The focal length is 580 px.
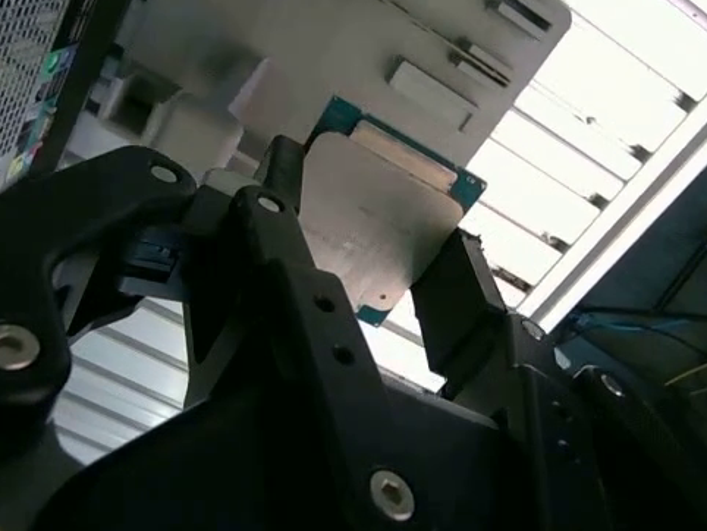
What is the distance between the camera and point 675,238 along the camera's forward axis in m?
1.343

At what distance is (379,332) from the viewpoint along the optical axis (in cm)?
44.6

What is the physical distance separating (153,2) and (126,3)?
15mm

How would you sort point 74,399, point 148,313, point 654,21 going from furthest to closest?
point 74,399 > point 148,313 > point 654,21

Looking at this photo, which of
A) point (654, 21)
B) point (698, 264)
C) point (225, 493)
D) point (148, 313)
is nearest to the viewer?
point (225, 493)

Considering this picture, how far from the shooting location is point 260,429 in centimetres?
7.3

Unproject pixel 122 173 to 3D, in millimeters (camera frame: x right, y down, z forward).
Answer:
(-40, -16, 97)

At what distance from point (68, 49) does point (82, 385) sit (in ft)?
0.896

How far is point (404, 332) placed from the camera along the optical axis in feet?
1.470

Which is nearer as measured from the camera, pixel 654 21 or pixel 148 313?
pixel 654 21

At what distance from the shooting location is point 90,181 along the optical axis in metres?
0.092

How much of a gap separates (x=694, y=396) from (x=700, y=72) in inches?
56.95

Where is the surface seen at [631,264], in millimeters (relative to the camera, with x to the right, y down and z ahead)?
(647, -3, 1372)

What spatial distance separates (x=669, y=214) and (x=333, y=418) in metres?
1.443

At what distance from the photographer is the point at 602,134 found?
377mm

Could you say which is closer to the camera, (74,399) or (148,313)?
(148,313)

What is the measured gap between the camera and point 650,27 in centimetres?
34.5

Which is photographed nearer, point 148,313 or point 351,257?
point 351,257

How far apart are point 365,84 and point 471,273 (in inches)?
9.52

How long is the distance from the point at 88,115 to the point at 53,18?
0.312 feet

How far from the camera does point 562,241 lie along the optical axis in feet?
1.367

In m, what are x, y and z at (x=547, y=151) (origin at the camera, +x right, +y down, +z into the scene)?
(0.127, -0.075, 0.382)

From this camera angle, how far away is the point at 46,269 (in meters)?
0.072
